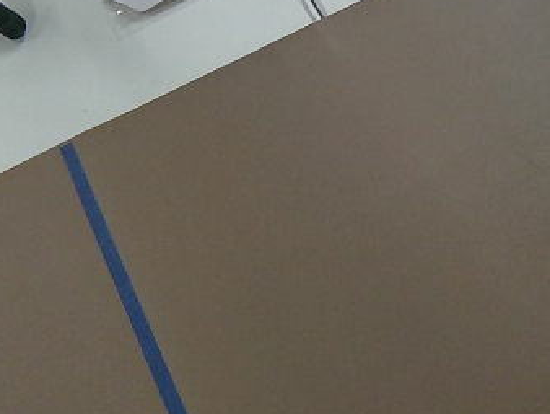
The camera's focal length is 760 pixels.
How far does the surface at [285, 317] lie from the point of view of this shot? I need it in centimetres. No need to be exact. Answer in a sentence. The range from the camera to the surface at [285, 317] is 49 centimetres.
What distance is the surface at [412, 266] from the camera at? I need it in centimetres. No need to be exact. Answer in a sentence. From the viewpoint of this photo, the surface at [412, 266] is 49 centimetres away.
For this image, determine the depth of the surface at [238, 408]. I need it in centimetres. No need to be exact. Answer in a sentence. Looking through the camera, the surface at [238, 408] is about 47 centimetres away.
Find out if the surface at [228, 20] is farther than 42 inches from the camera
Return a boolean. false
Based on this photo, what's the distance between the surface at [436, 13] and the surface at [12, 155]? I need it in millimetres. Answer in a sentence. The distance of the surface at [436, 13] from the surface at [12, 155] is about 403 millimetres.
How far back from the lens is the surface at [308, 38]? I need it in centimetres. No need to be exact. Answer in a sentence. The distance between the lens and the surface at [308, 38] is 60 centimetres.
